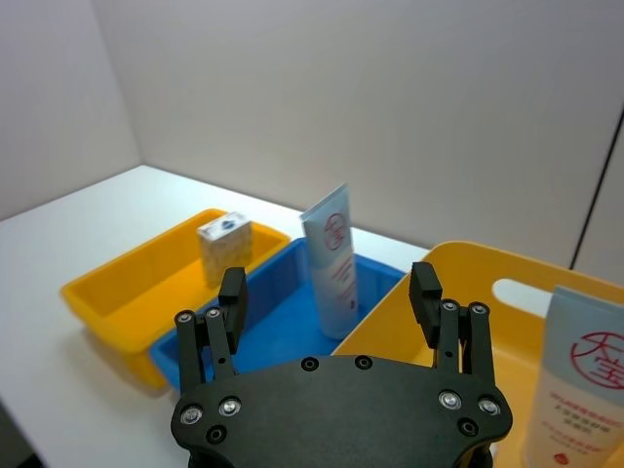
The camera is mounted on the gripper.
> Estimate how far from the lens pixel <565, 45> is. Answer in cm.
Pixel <565, 45> sits about 35.5 cm away.
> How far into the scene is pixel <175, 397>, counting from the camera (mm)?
Pixel <175, 397> sits about 395 mm away.
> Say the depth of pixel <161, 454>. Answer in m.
Estimated at 0.345 m.
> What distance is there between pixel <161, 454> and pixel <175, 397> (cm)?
5.9 cm
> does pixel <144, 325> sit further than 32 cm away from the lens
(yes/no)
Yes.
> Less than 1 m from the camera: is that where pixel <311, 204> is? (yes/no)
Yes.
